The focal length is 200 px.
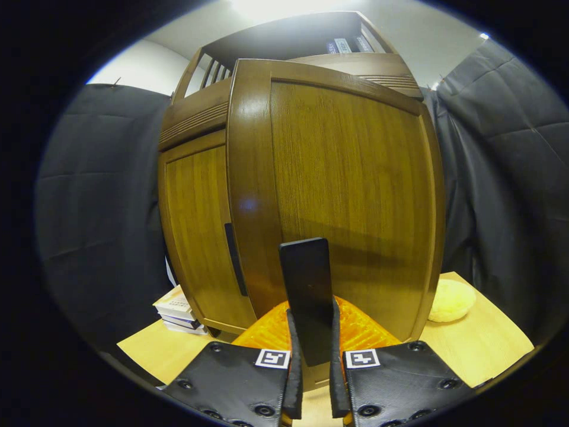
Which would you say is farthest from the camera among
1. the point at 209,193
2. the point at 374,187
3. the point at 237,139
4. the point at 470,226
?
the point at 470,226

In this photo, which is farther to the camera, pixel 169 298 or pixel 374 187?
pixel 169 298

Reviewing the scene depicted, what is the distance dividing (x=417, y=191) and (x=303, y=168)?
16.1 centimetres

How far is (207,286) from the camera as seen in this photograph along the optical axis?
0.38 metres

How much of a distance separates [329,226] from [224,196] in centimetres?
21.3

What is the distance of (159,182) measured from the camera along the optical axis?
1.242 feet

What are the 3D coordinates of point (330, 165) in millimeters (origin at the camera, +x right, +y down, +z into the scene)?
(45, -55, 180)

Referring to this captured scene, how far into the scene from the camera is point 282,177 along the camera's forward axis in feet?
0.54

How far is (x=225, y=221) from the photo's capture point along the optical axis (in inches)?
13.09

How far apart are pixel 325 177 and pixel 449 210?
0.99 meters

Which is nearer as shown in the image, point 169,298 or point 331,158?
point 331,158

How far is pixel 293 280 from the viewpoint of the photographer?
113 millimetres

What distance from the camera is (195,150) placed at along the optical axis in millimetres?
337

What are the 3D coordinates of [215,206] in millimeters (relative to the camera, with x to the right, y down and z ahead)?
(-128, -14, 335)

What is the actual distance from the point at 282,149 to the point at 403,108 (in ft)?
0.63

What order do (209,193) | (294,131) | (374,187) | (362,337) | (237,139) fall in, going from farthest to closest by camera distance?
(209,193) → (374,187) → (294,131) → (237,139) → (362,337)

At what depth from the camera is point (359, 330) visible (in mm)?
85

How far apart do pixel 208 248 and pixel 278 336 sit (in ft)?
1.00

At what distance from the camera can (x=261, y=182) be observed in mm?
152

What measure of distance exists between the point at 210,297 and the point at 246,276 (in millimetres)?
319

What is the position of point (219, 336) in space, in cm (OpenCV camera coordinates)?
(-22.5, 42.7, 45.5)

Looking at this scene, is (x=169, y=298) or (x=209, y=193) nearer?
(x=209, y=193)

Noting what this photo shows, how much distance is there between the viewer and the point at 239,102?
13.6cm
